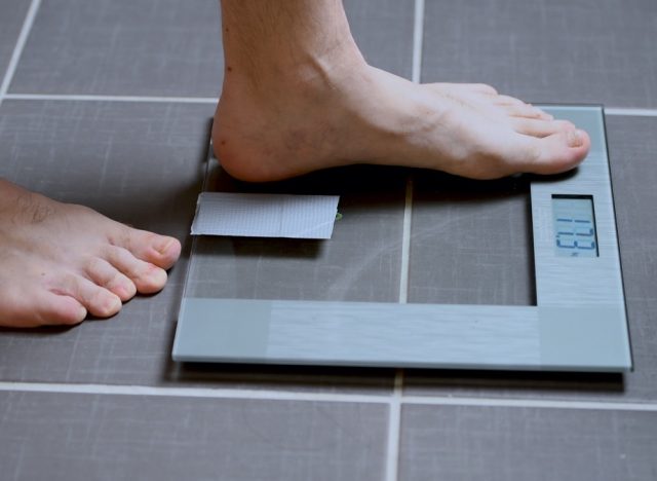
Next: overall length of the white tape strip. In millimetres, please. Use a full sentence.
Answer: The actual length of the white tape strip is close to 98mm.
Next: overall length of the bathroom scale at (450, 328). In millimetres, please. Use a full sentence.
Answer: The actual length of the bathroom scale at (450, 328) is close to 303mm.
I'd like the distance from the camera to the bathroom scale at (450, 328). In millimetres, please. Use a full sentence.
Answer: Looking through the camera, the bathroom scale at (450, 328) is about 961mm away.
